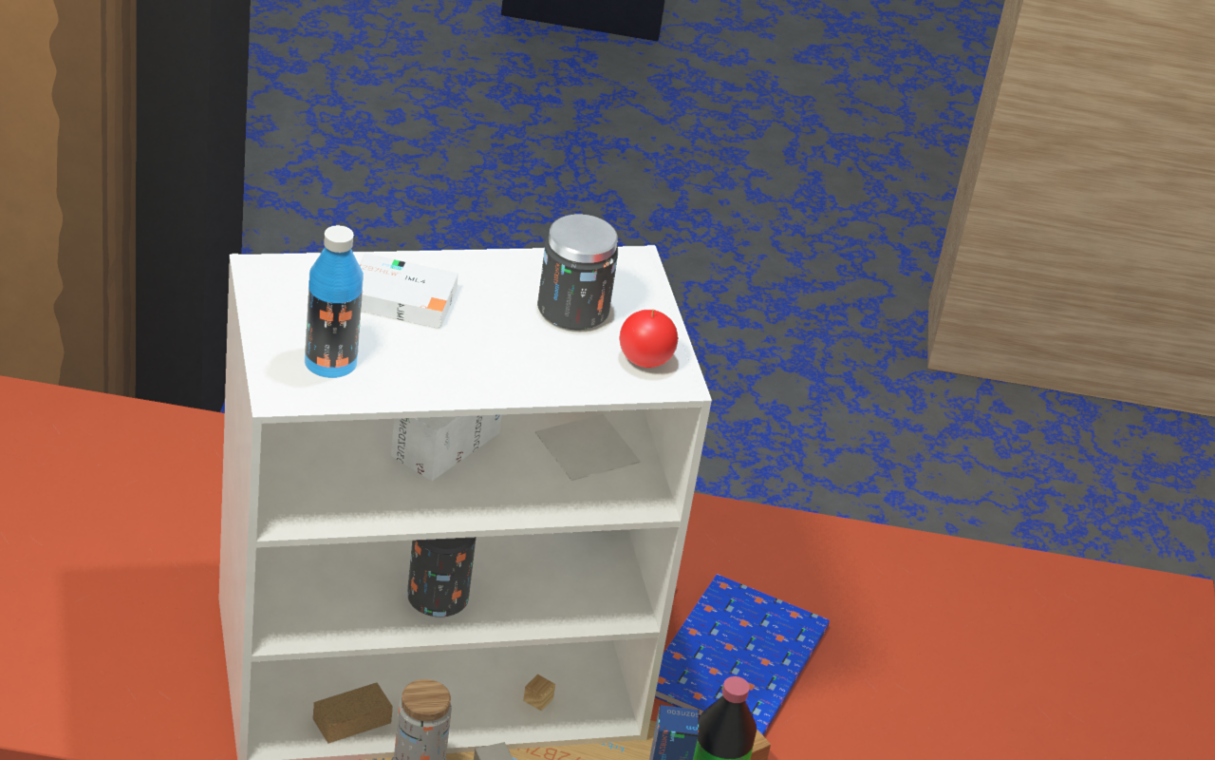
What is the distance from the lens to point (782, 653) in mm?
3174

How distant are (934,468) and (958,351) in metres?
0.31

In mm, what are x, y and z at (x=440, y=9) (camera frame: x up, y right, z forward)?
(857, -385, 5643)

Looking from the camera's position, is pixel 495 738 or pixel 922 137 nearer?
pixel 495 738

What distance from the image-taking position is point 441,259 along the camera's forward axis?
2.84 metres

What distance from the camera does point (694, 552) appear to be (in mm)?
3324

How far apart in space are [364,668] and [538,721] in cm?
23.1

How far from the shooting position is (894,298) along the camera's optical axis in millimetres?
4966

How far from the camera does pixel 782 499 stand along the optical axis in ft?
14.55

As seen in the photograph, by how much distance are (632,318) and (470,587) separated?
17.29 inches

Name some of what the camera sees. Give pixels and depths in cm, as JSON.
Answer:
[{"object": "jar", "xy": [578, 272], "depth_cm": 271.2}, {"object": "book", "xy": [739, 648], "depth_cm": 317.1}]

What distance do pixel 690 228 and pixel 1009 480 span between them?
3.028ft

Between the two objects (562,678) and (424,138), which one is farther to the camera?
(424,138)

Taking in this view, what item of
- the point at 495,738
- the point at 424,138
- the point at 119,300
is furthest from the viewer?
the point at 424,138

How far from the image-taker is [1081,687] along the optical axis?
3.21 meters

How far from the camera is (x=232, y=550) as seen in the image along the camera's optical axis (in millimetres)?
2909

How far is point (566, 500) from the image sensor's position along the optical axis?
2813 millimetres

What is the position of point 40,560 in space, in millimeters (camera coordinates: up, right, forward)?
(-234, -734, 3158)
